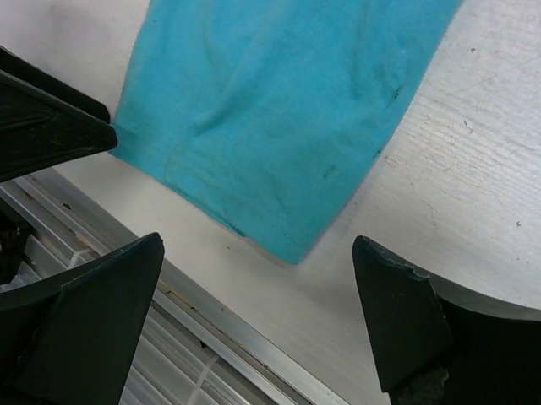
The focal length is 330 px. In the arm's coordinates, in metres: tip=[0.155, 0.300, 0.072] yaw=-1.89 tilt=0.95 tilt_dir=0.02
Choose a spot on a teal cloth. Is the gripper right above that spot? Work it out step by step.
Teal cloth: pixel (262, 105)
Where the gripper would land: (286, 237)
Error right in the picture ~ -0.019 m
Error up in the picture ~ 0.076 m
Picture right, in the arm's axes = (cos(yaw), sin(yaw)) = (cos(-1.89), sin(-1.89)) = (-0.314, -0.949)
Picture up, in the arm's axes = (-sin(yaw), cos(yaw)) = (0.949, -0.314)
Move = error right * picture right + error up * picture up = -0.019 * (-0.314, -0.949) + 0.076 * (0.949, -0.314) = (0.078, -0.006) m
New position = tip + move = (0.155, 0.300) + (0.078, -0.006) = (0.233, 0.294) m
Distance to move = sqrt(0.078**2 + (-0.006)**2) = 0.078 m
Lined up (within 0.02 m)? 0.078 >= 0.02, so no
